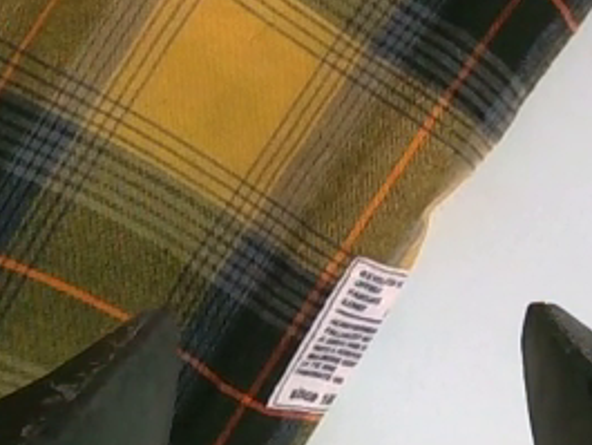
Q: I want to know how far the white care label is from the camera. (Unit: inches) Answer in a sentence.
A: I'd estimate 9.8 inches.
